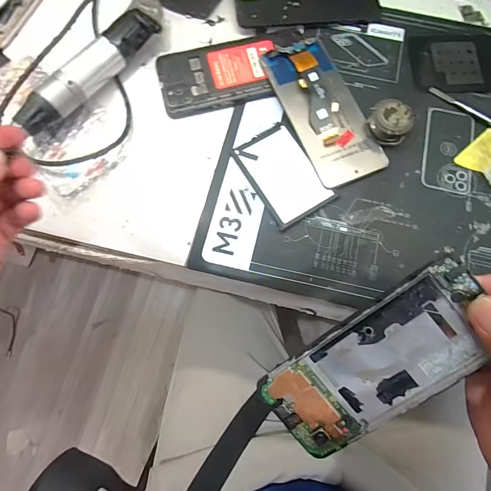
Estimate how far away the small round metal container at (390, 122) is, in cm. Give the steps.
Edge pixels: (366, 121), (414, 121)
Real span parallel to the image plane ≈ 4.6 cm
Apparent span = 414 − 366 = 48 px
Focal length ≈ 330 px
Distance from the camera = focal length × real span / apparent span = 330 × 4.6 / 48 = 31.6 cm
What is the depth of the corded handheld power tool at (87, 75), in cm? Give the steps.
Edge pixels: (23, 128), (160, 6)
Real span parallel to the image plane ≈ 17.5 cm
Apparent span = √((160 − 23)² + (128 − 6)²) = 183 px
Distance from the camera = focal length × real span / apparent span = 330 × 17.5 / 183 = 31.6 cm
